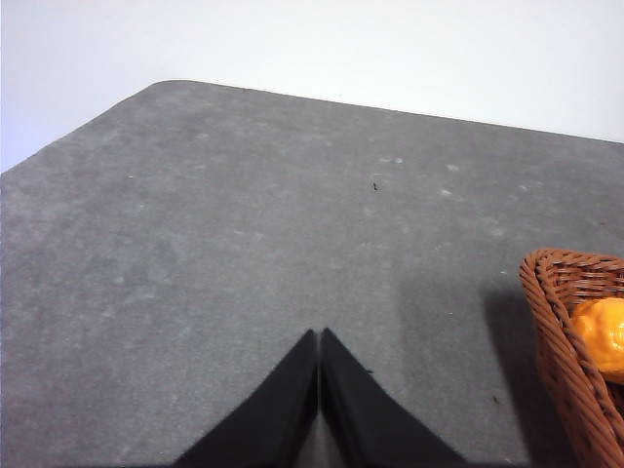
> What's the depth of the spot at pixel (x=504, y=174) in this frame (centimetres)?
55.5 cm.
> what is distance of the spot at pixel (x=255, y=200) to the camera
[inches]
16.8 in.
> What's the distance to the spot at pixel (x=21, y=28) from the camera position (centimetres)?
71.0 cm.
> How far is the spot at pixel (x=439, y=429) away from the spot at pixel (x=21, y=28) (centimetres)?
84.3 cm.
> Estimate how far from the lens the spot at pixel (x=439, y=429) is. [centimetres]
24.2 cm.
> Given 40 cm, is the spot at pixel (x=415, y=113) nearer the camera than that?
No.
